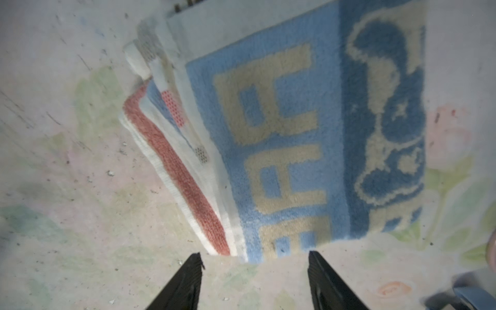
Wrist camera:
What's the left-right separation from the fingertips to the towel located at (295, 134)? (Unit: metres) right by 0.025 metres
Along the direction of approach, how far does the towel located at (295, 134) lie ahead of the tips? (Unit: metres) ~0.032 metres
